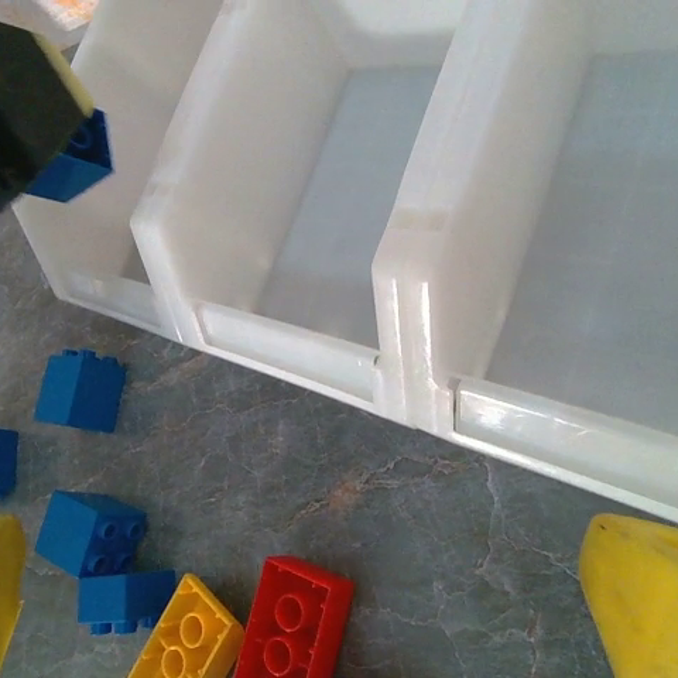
Input: Would shifting the yellow brick at <184, 643> a little to the right in the picture bring it closer to the red brick at <290, 622> there?
Output: yes
Input: Sliding the yellow brick at <184, 643> toward the red brick at <290, 622>? Push it right or left, as the camera sees it?
Output: right
